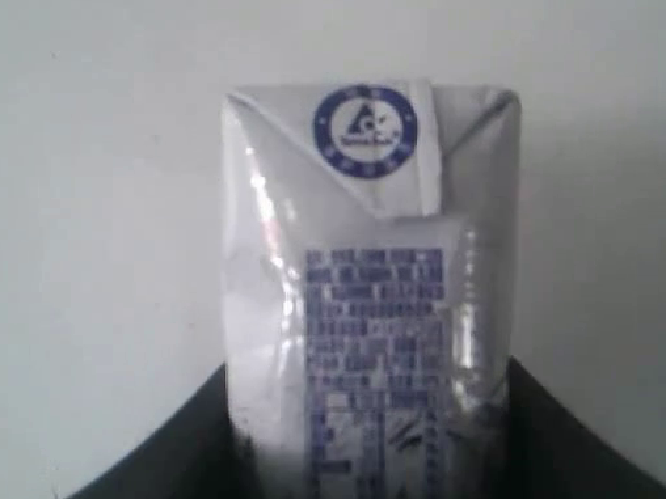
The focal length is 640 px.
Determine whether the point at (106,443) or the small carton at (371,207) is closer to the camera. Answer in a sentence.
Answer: The nearer to the camera, of the point at (106,443) and the small carton at (371,207), is the small carton at (371,207).
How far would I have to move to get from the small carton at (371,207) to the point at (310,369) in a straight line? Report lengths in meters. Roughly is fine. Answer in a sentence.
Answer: The Euclidean distance from the small carton at (371,207) to the point at (310,369) measures 0.02 meters.
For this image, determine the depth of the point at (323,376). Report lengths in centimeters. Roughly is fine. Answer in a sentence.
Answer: The distance from the camera to the point at (323,376) is 8 centimeters.
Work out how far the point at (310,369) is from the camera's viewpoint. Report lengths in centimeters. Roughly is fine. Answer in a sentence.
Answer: The point at (310,369) is at a depth of 8 centimeters.
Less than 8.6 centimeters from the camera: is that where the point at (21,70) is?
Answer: No.
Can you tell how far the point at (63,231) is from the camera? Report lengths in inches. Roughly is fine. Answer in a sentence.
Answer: The estimated depth of the point at (63,231) from the camera is 6 inches.
